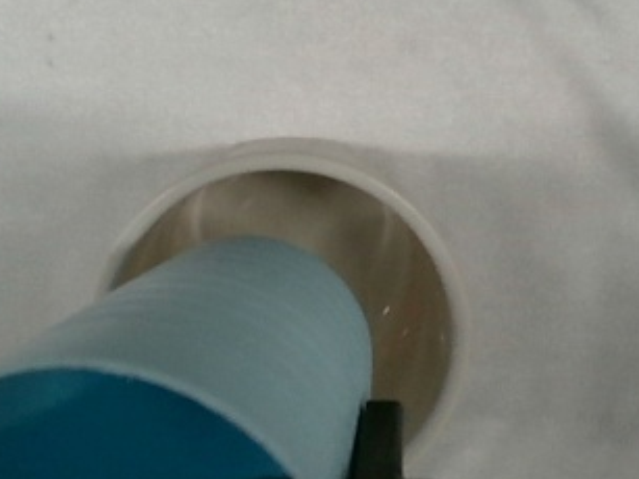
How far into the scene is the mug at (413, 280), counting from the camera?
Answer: 28.9 cm.
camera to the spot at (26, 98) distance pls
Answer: 27.8 cm.
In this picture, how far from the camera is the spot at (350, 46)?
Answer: 27.2 cm.
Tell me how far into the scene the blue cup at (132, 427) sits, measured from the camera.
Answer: 19.1 cm.
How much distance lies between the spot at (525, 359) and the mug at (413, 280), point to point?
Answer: 5.2 cm.
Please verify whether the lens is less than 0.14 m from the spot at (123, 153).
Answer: No.
